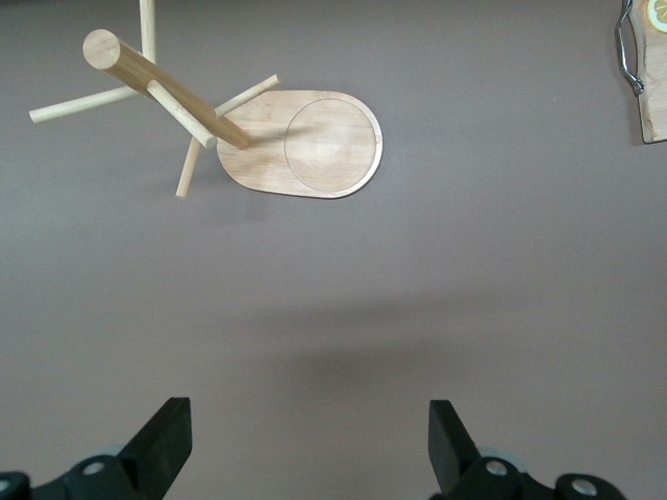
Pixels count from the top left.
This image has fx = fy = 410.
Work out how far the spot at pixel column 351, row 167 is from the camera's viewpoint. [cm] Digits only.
52.3
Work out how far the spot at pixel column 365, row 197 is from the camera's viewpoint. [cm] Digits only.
53.3
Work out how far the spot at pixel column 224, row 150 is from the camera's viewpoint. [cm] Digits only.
53.4
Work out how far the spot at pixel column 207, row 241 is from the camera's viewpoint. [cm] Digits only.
55.3
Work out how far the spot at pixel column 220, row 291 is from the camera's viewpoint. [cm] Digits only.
55.7
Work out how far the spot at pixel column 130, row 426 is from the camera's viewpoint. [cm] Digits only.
58.3
